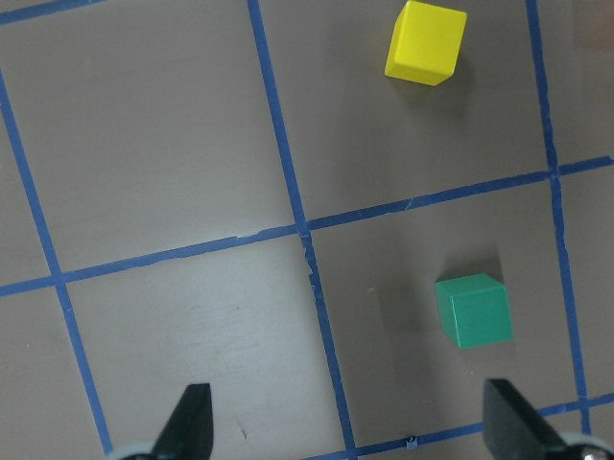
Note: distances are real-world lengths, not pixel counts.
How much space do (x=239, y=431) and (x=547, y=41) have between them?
474mm

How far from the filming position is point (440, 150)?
1.352ft

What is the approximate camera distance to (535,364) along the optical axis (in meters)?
0.442

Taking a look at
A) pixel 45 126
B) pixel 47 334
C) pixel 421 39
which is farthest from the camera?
pixel 47 334

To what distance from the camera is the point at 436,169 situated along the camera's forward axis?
1.359 ft

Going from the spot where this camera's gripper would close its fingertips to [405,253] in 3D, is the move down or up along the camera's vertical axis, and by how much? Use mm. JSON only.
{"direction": "up", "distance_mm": 35}

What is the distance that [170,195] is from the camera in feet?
1.358

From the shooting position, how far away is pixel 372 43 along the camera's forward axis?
0.398 m

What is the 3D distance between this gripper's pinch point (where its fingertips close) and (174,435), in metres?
0.066

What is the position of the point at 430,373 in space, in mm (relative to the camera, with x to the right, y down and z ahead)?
(118, 144, 442)

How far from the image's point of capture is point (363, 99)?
1.327 feet

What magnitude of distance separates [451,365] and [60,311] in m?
0.385

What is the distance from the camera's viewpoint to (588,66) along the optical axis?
15.89 inches

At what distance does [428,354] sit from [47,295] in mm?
374

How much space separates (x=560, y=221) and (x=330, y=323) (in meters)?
0.241

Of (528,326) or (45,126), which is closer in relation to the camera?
(45,126)

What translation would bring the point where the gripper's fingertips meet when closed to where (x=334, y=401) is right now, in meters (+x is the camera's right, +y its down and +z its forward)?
(0.011, 0.114, 0.284)

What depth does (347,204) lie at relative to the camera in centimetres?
41.7

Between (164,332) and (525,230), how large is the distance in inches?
14.21

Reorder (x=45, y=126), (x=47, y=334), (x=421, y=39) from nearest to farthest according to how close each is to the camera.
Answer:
1. (x=421, y=39)
2. (x=45, y=126)
3. (x=47, y=334)

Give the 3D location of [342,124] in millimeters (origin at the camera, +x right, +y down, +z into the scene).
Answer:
(29, -97, 407)

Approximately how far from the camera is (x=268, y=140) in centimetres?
40.8

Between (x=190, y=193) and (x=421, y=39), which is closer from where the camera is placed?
(x=421, y=39)

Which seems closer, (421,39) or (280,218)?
(421,39)

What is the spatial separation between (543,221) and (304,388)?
28.3 cm

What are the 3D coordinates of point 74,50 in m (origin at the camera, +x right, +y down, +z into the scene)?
(-0.211, -0.160, 0.395)

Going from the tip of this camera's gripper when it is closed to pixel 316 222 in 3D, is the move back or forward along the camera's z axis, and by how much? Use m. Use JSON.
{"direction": "forward", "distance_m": 0.259}
